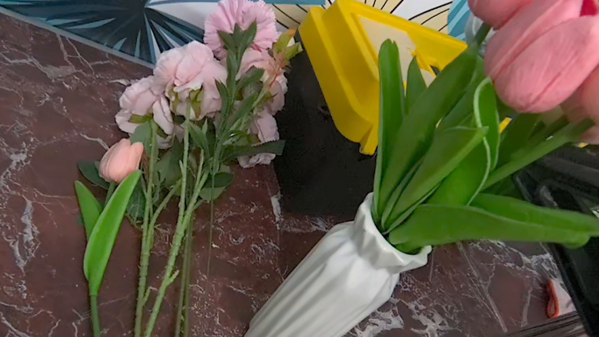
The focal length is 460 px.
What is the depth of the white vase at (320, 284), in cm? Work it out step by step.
Physical size ≈ 5.6 cm
Opposite edges: (299, 263), (357, 322)
Size in the image = √((357 − 299)² + (322 − 263)²) = 83 px
Distance = focal length × physical size / size in the image = 460 × 5.6 / 83 = 31.0 cm
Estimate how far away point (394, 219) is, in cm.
27.6
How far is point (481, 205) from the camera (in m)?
0.23
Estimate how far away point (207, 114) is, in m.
0.46
